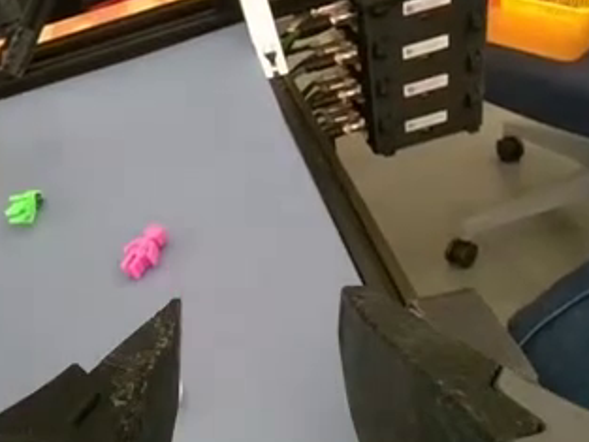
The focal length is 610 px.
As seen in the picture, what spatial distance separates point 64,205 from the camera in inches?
15.62

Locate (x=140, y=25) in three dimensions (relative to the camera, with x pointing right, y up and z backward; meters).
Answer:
(-0.152, 0.193, -0.579)

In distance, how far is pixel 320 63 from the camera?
0.63 m

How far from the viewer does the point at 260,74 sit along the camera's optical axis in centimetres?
48.7

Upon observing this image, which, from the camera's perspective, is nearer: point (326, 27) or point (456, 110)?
point (326, 27)

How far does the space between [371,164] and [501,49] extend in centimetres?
65.6

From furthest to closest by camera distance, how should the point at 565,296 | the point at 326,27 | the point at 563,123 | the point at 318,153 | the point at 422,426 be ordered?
1. the point at 563,123
2. the point at 326,27
3. the point at 565,296
4. the point at 318,153
5. the point at 422,426

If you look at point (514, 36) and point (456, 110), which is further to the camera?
point (514, 36)

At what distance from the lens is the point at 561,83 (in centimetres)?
101.6

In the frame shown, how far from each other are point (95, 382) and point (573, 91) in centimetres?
106.1

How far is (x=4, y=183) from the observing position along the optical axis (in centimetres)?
43.1

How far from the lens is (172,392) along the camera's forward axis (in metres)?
0.09

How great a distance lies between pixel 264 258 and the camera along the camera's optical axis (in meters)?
0.33

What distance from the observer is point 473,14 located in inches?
23.83

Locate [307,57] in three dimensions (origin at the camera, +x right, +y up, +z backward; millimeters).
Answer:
(10, 166, -624)

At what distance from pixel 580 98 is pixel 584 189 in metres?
0.41

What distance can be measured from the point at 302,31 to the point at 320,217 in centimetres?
31.1

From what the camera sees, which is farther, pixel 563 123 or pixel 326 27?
pixel 563 123

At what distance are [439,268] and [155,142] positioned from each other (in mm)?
1074

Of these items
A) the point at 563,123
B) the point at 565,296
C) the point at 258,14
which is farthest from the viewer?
the point at 563,123

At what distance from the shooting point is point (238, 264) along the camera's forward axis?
334 millimetres

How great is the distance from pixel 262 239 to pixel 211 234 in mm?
31

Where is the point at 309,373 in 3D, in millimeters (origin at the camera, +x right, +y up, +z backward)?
(5, -68, -277)
